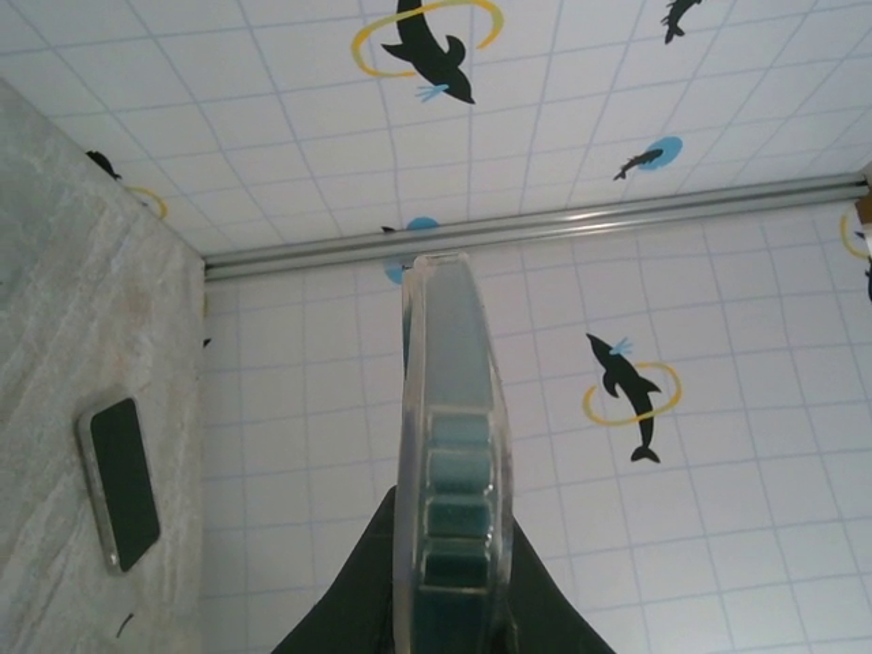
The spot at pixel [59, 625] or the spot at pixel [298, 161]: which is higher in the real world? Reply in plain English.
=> It's the spot at pixel [298, 161].
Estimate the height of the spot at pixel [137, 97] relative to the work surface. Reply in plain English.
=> It's 6.9 centimetres up.
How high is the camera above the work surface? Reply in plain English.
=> The camera is at 31.2 centimetres.
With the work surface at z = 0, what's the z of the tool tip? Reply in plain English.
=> The drop is 30.8 centimetres.
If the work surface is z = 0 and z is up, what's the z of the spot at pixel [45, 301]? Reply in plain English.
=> It's 0.0 centimetres up.
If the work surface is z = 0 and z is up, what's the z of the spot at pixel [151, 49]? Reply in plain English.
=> It's 10.8 centimetres up.
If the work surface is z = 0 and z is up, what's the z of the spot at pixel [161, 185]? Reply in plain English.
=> It's 1.7 centimetres up.
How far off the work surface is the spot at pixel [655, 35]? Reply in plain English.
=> It's 53.5 centimetres up.
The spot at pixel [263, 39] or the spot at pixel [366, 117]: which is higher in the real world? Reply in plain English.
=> The spot at pixel [366, 117] is higher.
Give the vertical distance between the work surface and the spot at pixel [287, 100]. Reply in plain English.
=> It's 19.4 centimetres up.
